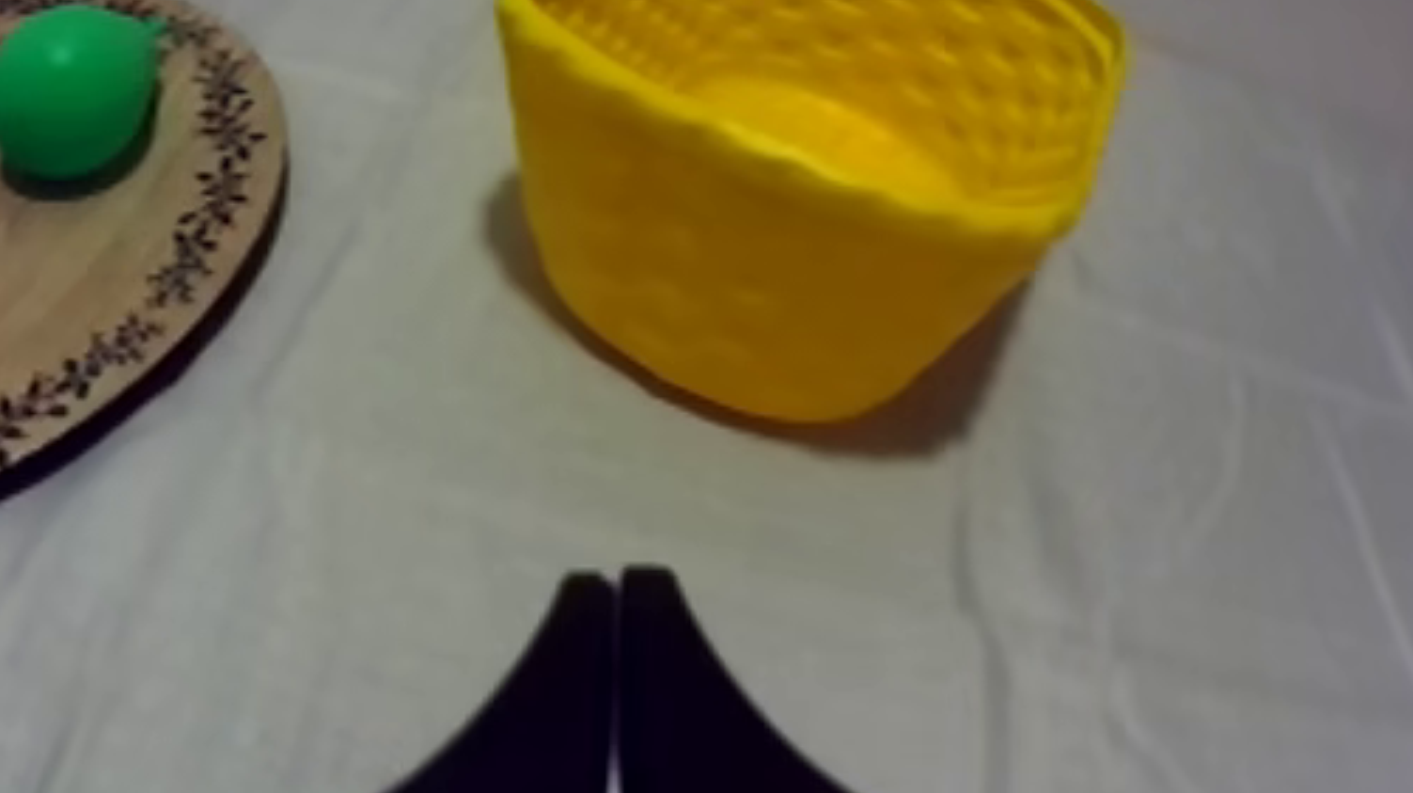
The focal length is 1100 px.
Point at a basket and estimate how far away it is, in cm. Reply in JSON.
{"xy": [808, 159], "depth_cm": 26.1}
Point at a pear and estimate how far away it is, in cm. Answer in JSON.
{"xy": [66, 86], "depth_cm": 32.7}
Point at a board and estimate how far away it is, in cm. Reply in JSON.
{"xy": [105, 314], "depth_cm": 31.4}
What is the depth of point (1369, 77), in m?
0.597
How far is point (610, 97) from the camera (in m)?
0.275
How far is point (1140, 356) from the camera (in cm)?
41.0
